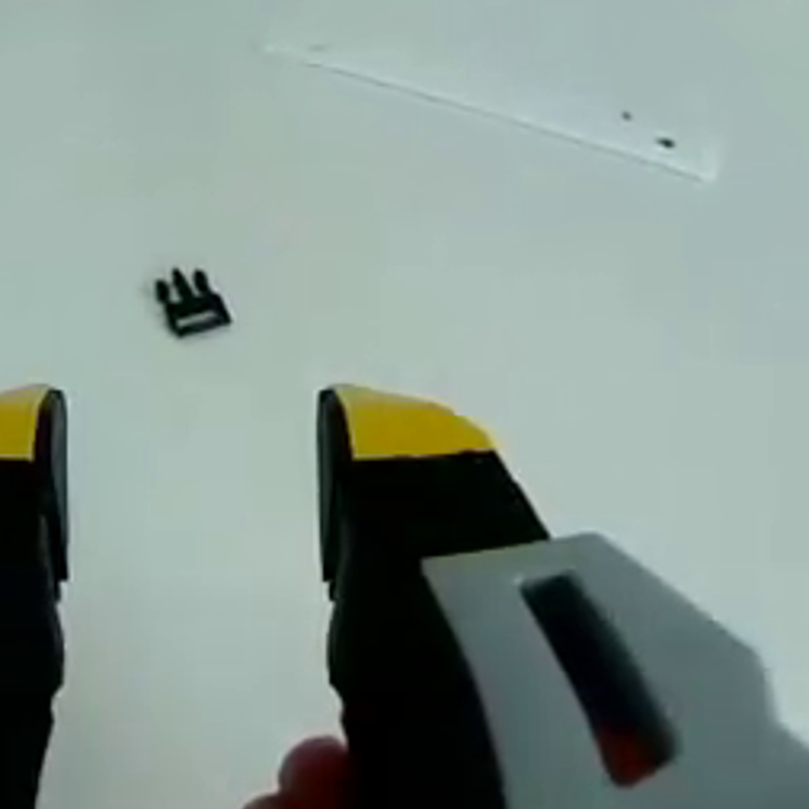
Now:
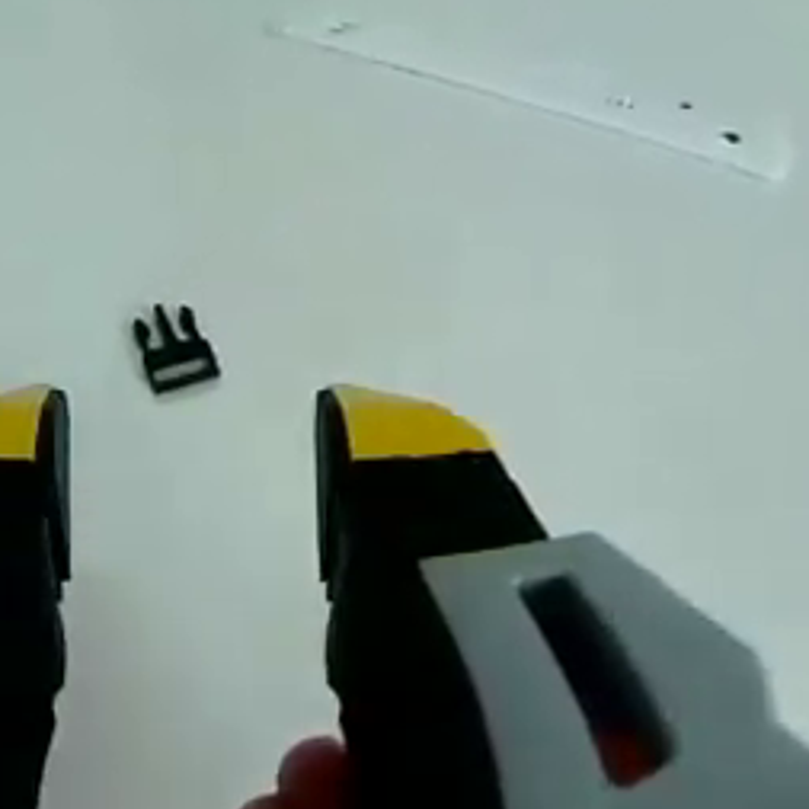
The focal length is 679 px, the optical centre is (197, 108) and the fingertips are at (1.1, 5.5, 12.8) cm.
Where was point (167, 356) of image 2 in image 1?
[186, 308]
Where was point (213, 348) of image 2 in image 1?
[224, 303]
